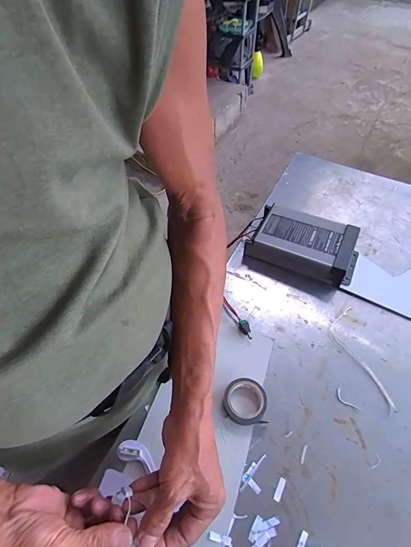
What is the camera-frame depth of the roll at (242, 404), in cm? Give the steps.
Edge pixels: (244, 377), (244, 425)
Actual size across the view ≈ 6.6 cm
Size in the image = 425 − 377 = 48 px
Focal length ≈ 300 px
Depth = focal length × actual size / size in the image = 300 × 6.6 / 48 = 41.2 cm
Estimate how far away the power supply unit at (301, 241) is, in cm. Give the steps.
Edge pixels: (245, 242), (351, 277)
Actual size across the view ≈ 20.4 cm
Size in the image = √((351 − 245)² + (277 − 242)²) = 112 px
Depth = focal length × actual size / size in the image = 300 × 20.4 / 112 = 54.6 cm
